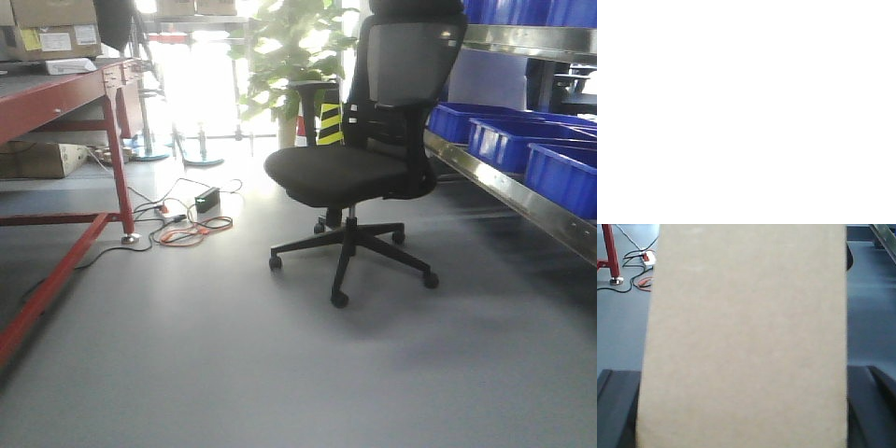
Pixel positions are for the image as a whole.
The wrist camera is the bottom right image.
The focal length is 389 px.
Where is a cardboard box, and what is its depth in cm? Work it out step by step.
Position in the image: (746, 309)
Edge pixels: (650, 300), (845, 300)
Apparent span = 845 - 650 = 195 px
Physical span ≈ 4.2 cm
Distance from the camera = focal length · physical span / apparent span = 389 · 4.2 / 195 = 8.4 cm
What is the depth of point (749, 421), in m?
0.079
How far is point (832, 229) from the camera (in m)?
0.087
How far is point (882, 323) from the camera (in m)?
2.021
